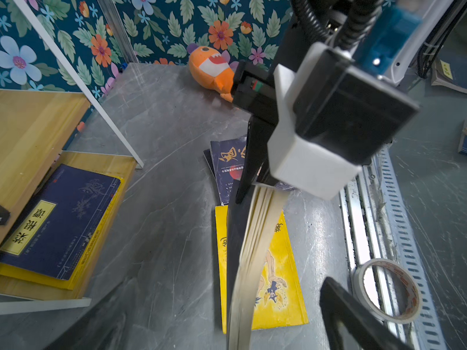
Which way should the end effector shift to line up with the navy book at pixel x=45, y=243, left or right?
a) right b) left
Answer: b
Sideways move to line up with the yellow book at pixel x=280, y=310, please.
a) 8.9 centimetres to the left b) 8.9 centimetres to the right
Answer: b
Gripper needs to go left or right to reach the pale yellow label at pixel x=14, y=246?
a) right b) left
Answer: b
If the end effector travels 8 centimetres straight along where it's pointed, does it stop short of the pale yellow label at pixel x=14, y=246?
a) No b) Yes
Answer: b
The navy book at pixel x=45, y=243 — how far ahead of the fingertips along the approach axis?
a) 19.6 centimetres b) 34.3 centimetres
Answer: a
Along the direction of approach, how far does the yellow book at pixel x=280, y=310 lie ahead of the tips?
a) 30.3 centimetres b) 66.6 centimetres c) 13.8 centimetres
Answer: c
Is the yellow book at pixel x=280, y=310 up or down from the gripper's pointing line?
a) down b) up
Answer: a
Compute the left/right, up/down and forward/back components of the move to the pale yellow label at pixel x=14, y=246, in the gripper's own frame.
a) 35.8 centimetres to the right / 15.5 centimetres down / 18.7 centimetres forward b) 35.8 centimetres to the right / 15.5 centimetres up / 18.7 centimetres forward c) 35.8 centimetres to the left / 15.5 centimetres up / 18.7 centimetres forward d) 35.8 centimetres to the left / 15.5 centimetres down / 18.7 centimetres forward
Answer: d
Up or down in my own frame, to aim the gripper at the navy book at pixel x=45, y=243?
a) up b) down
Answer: b
